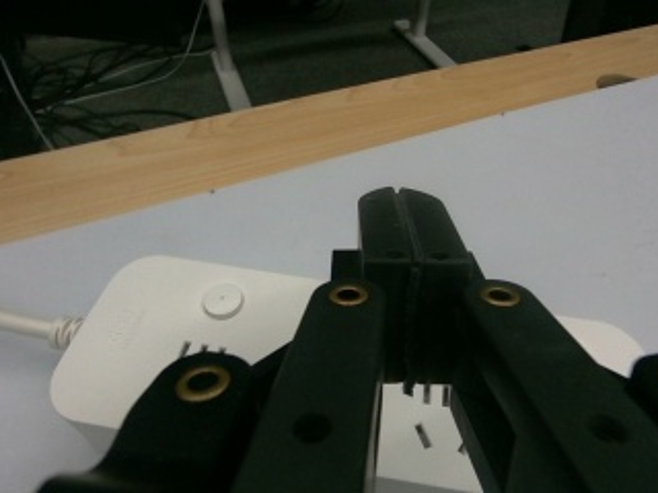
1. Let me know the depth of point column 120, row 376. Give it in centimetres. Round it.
About 15 cm from the camera.
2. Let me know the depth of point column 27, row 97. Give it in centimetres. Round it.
About 133 cm from the camera.
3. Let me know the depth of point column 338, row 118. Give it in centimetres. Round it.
About 33 cm from the camera.
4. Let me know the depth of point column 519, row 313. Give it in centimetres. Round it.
About 7 cm from the camera.
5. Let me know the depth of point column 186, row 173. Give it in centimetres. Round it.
About 29 cm from the camera.
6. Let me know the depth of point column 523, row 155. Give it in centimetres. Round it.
About 28 cm from the camera.
